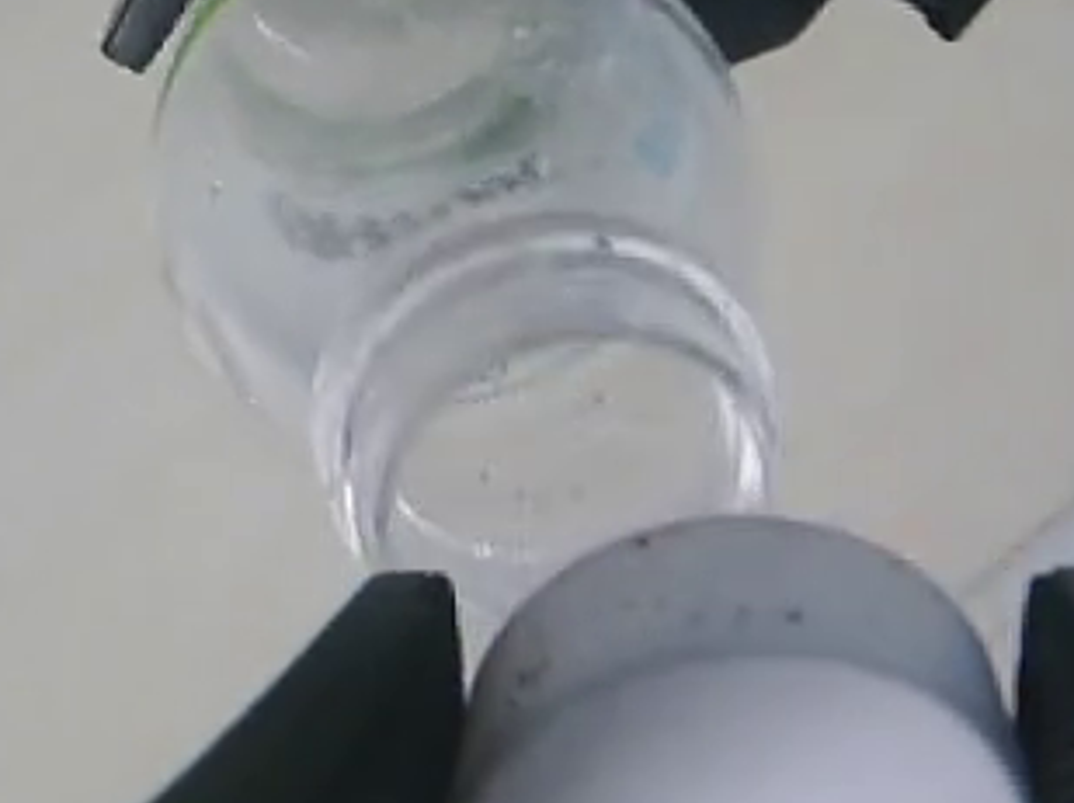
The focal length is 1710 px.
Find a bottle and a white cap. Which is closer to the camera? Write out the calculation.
Bottle: at (457, 220), depth ≈ 16.8 cm
White cap: at (773, 735), depth ≈ 9.3 cm
Depths: 9.3 < 16.8
Closer to the camera: white cap
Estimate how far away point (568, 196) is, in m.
0.168
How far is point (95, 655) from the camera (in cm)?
40.0
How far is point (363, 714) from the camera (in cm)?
9.4
